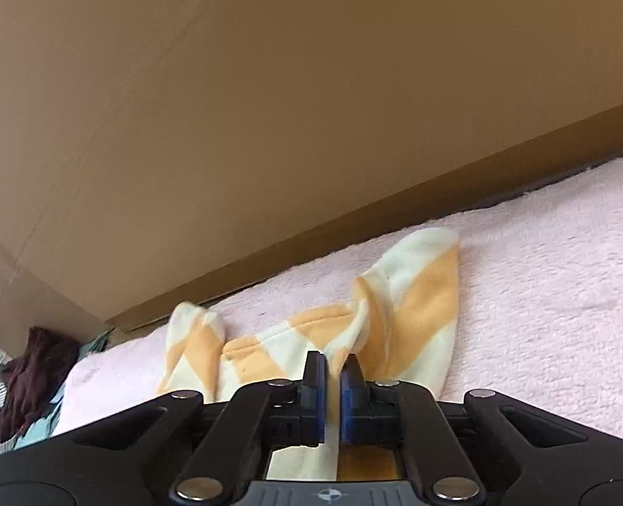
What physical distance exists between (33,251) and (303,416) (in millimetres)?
465

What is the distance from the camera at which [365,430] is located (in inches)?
3.57

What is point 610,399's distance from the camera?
10.0 cm

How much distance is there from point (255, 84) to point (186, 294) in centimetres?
23.2

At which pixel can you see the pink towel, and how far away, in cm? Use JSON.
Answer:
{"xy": [619, 320], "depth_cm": 11.4}

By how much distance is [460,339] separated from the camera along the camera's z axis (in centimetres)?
15.8

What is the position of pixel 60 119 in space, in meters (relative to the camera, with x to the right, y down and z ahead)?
(-0.175, -0.093, 0.258)

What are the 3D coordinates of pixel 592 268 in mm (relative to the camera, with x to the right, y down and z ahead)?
(101, 5, 135)

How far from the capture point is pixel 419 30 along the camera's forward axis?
162mm

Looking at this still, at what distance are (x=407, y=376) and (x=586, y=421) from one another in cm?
6.5

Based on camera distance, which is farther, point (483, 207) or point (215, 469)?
point (483, 207)

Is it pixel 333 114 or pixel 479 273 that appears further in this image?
pixel 333 114

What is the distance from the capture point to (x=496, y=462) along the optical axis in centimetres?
6.7

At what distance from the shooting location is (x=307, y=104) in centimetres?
20.6

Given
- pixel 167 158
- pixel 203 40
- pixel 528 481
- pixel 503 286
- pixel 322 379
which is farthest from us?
pixel 167 158

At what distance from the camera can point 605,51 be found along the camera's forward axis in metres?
0.140

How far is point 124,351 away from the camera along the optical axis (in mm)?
447

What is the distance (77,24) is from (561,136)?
0.865 feet
